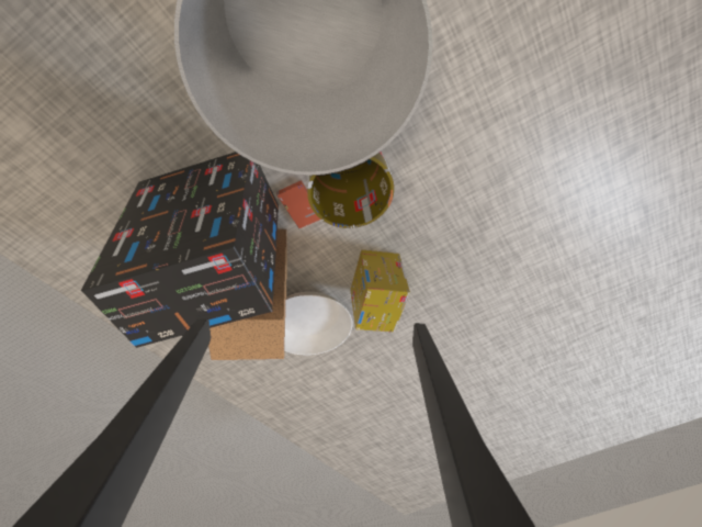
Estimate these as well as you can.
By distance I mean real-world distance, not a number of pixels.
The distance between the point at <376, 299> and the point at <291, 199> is 17.5 centimetres.
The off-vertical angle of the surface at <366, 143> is 1 degree.
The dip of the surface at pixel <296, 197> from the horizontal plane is 0 degrees.
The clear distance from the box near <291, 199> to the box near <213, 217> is 0.5 centimetres.
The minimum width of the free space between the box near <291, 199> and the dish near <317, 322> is 10.8 centimetres.
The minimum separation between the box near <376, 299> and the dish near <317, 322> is 1.3 centimetres.
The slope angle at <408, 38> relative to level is 87 degrees.
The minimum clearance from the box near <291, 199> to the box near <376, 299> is 8.3 centimetres.
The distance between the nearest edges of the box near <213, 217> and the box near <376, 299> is 13.9 centimetres.
